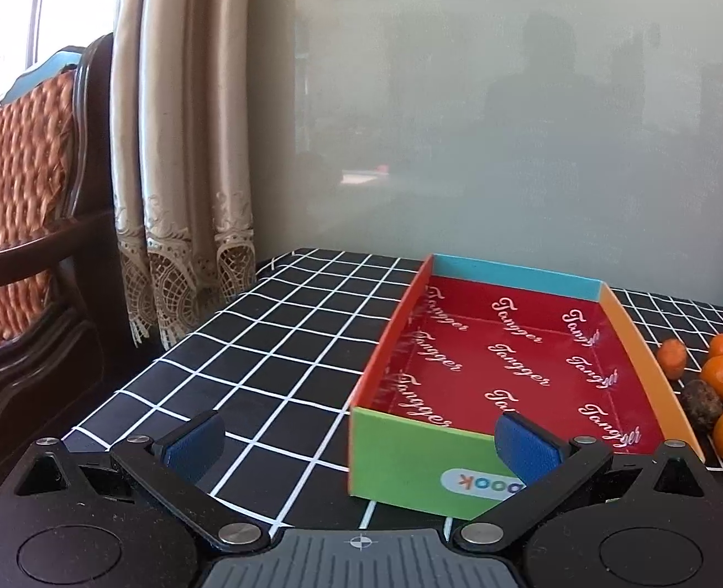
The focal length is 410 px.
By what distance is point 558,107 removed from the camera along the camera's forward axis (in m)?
0.468

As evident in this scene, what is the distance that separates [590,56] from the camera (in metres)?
0.425

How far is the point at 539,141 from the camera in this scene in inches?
19.39

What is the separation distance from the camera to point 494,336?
348 mm

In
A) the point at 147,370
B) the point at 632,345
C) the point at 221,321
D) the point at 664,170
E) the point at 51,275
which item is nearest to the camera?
the point at 632,345

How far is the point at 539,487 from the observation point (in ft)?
0.230

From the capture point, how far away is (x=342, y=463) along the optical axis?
0.210 meters

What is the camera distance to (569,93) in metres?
0.456

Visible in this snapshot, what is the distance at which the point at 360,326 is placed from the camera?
14.39 inches

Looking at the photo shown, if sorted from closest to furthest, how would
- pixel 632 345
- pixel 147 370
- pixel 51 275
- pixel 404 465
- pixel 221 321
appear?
pixel 404 465 → pixel 632 345 → pixel 147 370 → pixel 221 321 → pixel 51 275

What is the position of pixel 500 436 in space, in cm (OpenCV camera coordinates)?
(4.7, 4.7, 12.8)

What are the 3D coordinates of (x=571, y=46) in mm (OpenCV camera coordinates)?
(280, -336, 429)

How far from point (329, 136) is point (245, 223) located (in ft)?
0.582

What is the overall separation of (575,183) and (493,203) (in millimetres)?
122

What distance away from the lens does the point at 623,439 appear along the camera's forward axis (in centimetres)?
21.8

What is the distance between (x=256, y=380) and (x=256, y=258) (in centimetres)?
42.5

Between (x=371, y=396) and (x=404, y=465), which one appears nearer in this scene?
(x=404, y=465)

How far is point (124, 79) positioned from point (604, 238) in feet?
2.292

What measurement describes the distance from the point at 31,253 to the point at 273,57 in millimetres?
451

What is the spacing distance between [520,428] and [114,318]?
674mm

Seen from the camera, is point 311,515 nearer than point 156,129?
Yes

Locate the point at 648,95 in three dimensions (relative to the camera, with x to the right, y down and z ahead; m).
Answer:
(0.389, -0.278, 0.416)

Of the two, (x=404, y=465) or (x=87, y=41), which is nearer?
(x=404, y=465)
